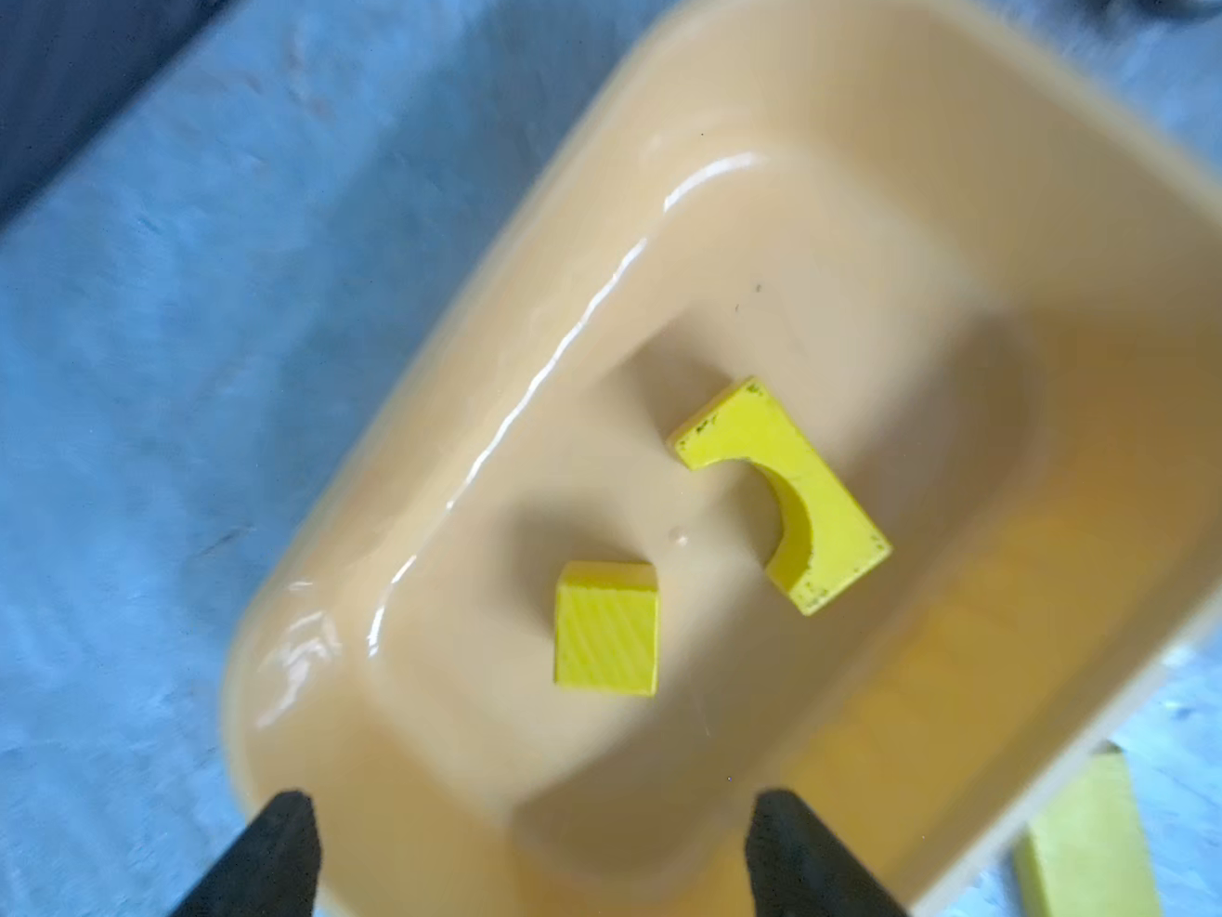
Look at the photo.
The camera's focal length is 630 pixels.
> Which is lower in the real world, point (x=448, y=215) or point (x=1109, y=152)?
point (x=448, y=215)
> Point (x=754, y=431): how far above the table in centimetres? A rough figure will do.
3 centimeters
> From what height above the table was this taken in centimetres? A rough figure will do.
21 centimeters
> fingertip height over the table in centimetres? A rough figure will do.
12 centimeters
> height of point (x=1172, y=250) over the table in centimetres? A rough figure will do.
6 centimeters
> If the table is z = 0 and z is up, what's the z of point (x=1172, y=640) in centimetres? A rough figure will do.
7 centimeters
